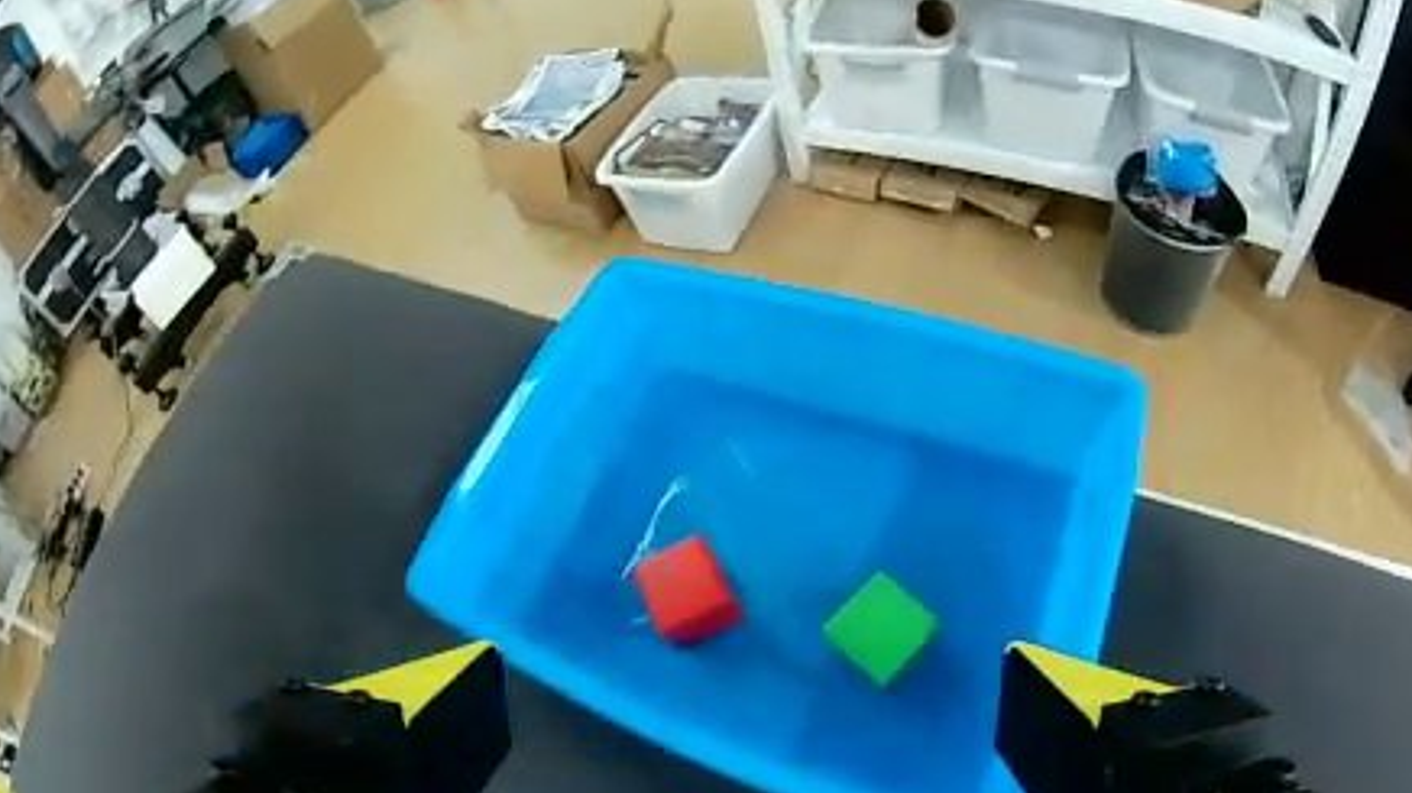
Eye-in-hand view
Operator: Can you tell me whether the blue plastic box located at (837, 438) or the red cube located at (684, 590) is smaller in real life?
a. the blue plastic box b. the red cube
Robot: b. the red cube
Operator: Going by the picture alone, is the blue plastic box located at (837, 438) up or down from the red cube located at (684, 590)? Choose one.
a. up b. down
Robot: a. up
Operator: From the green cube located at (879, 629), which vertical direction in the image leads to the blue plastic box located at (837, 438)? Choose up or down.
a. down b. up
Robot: b. up
